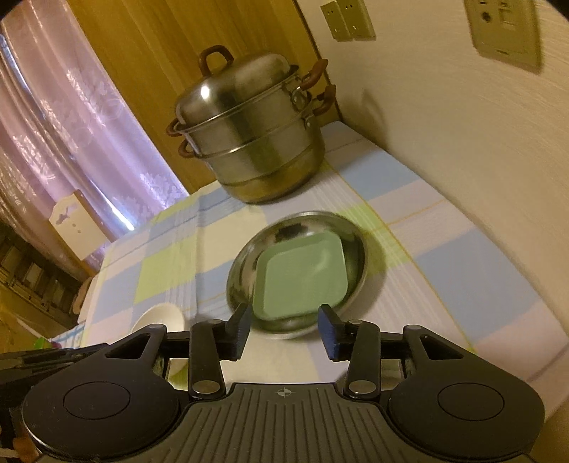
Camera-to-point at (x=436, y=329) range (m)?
0.262 m
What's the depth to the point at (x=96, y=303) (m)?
0.593 m
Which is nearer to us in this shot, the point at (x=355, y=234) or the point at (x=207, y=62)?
the point at (x=355, y=234)
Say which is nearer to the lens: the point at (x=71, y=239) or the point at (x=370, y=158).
the point at (x=370, y=158)
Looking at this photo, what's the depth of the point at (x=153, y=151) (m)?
1.442 m
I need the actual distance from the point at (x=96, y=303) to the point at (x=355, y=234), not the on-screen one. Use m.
0.683 m
